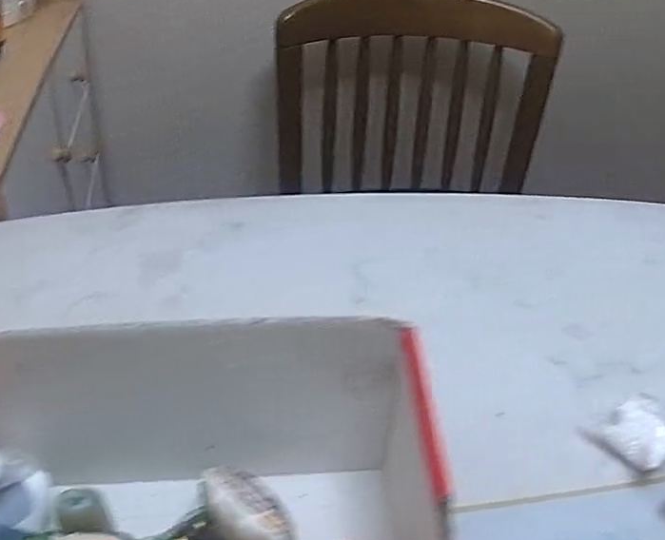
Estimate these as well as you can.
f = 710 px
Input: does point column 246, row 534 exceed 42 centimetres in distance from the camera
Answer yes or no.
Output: No
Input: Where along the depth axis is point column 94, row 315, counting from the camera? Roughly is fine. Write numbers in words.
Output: Forty-six centimetres
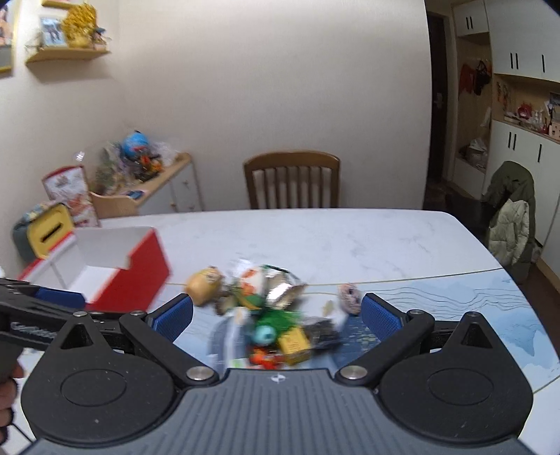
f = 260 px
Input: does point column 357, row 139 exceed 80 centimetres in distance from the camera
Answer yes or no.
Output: Yes
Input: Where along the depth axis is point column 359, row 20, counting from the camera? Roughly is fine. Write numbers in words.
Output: Ninety-one centimetres
